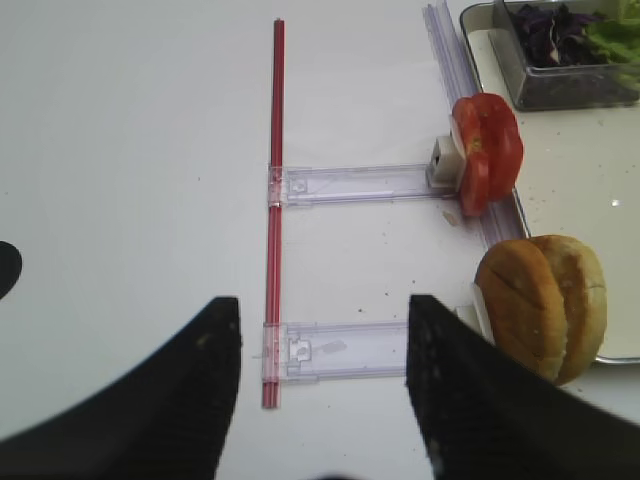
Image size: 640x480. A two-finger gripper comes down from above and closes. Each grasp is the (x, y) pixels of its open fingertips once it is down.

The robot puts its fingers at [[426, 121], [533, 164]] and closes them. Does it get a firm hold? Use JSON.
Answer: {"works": true}

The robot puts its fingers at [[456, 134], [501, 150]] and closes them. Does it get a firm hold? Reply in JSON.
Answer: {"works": false, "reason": "too_narrow"}

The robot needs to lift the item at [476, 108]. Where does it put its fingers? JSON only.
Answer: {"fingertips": [[418, 157], [526, 149]]}

